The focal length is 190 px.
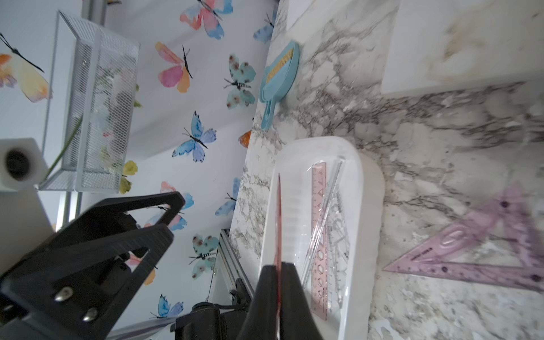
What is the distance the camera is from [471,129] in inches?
6.58

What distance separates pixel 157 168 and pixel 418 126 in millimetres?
595

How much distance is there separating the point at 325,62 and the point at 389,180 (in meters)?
0.23

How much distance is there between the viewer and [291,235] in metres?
0.32

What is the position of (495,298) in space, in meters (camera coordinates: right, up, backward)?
(0.168, -0.092, -0.143)

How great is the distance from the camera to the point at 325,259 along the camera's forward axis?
0.903 ft

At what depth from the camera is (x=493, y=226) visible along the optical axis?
14.9 cm

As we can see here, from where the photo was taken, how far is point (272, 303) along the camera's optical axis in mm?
68

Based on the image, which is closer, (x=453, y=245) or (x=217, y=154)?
(x=453, y=245)

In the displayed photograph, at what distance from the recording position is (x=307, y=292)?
0.30 m

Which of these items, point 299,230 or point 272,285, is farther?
point 299,230

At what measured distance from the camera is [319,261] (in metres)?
0.28

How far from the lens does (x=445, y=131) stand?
7.19 inches

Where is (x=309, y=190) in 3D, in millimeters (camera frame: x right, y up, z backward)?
(61, -34, -320)

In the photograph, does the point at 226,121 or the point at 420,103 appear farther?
the point at 226,121

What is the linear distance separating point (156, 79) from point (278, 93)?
33.3 cm

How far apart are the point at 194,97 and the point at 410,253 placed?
579 mm

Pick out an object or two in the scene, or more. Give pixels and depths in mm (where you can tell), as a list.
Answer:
- purple set square [471,255]: 157 mm
- red ruler [278,218]
